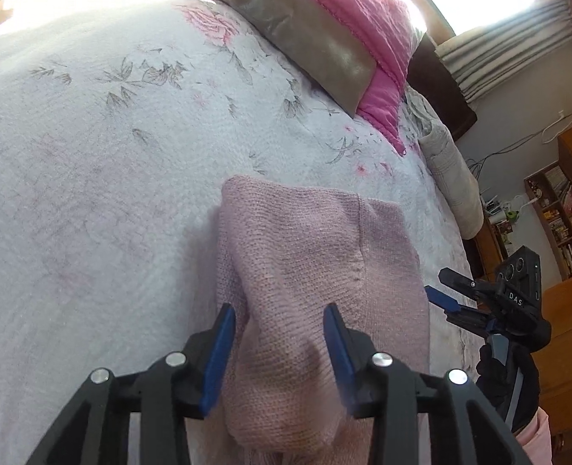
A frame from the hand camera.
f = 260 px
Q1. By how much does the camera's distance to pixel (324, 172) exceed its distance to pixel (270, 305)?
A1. 218 mm

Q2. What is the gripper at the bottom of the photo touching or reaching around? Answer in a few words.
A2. A folded, dusty-pink cloth

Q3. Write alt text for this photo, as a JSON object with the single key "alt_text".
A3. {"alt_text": "A gripper with two fingers reaches over a folded dusty-pink cloth on a bed with a floral cover, while a second gripper comes in from the right."}

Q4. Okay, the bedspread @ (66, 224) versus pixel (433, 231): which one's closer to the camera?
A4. the bedspread @ (66, 224)

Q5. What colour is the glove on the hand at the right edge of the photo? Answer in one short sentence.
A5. The glove is black.

